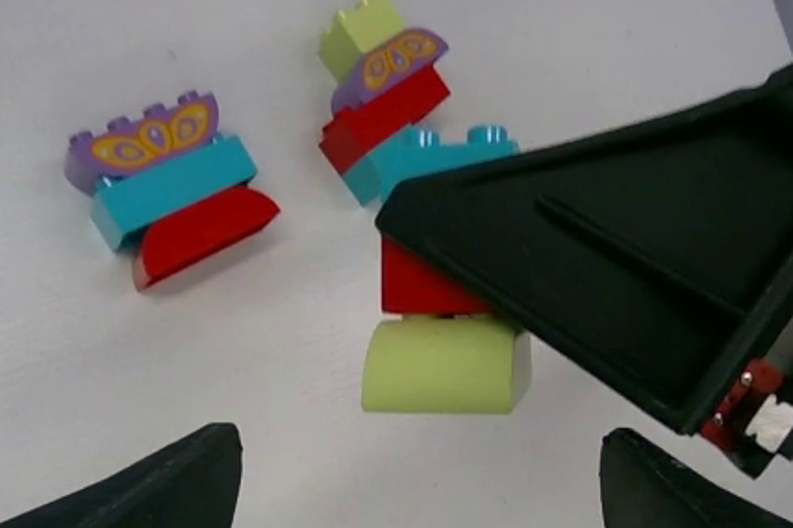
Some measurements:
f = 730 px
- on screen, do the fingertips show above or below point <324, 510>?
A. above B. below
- A
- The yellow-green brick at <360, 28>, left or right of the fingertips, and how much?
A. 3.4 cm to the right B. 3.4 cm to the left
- B
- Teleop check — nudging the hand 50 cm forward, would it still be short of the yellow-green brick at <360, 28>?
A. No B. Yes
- A
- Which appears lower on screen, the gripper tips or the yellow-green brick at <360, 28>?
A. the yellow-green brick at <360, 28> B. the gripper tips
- B
